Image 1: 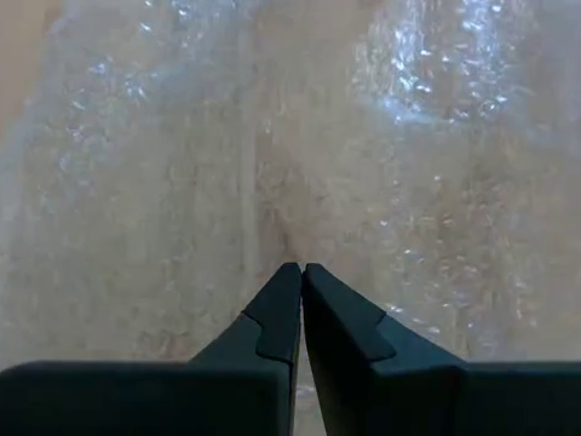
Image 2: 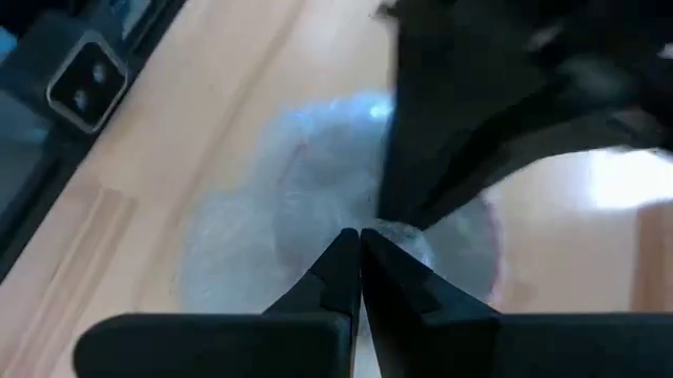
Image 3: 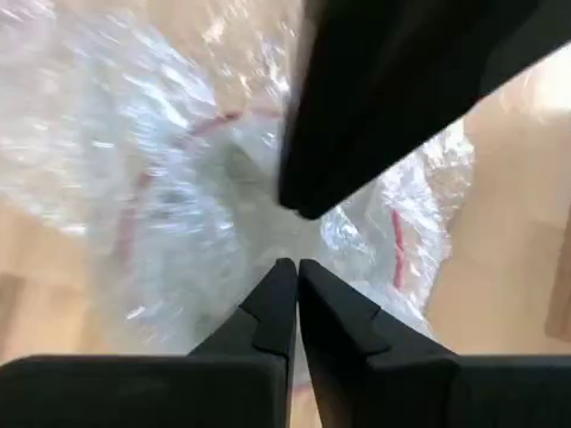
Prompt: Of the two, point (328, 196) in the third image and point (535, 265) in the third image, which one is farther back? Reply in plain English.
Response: Between point (328, 196) in the third image and point (535, 265) in the third image, the greater distance from the camera belongs to point (535, 265) in the third image.

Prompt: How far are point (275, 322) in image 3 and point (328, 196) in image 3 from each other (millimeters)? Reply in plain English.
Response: The direct distance between point (275, 322) in image 3 and point (328, 196) in image 3 works out to 24 mm.

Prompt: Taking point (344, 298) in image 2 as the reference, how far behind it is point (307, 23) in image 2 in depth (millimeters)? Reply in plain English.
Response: The range offset of point (307, 23) in image 2 beyond point (344, 298) in image 2 is 172 mm.

